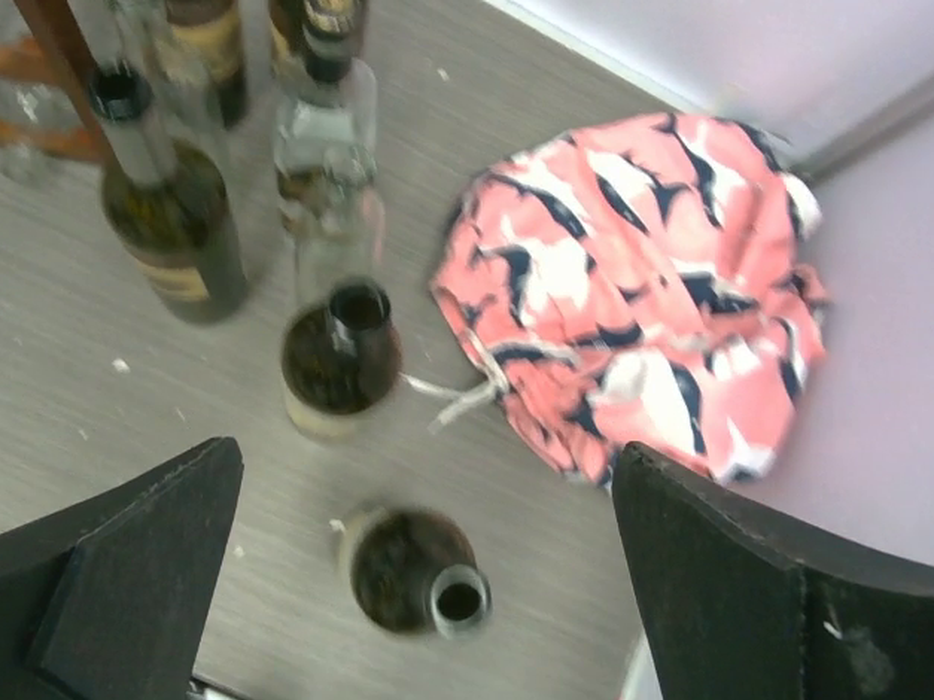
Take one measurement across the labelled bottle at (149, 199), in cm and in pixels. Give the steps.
Physical size ≈ 6.9 cm
Opposite edges: (110, 224), (210, 162)
Apparent size = √((210 - 110)² + (224 - 162)²) = 118 px
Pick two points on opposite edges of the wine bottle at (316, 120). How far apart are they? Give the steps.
Physical size ≈ 6.3 cm
Opposite edges: (277, 120), (376, 120)
Apparent size = 376 - 277 = 99 px
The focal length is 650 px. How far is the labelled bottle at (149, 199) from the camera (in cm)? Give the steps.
Depth = focal length × physical size / apparent size = 650 × 6.9 / 118 = 38.0 cm
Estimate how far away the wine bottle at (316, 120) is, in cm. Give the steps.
Depth = focal length × physical size / apparent size = 650 × 6.3 / 99 = 41.4 cm
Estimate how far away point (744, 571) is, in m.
0.085
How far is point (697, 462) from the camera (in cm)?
48.1
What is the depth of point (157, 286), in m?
0.452
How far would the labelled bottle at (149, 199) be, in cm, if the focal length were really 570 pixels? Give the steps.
Depth = focal length × physical size / apparent size = 570 × 6.9 / 118 = 33.3 cm
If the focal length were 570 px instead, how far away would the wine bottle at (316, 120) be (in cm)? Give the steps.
Depth = focal length × physical size / apparent size = 570 × 6.3 / 99 = 36.3 cm
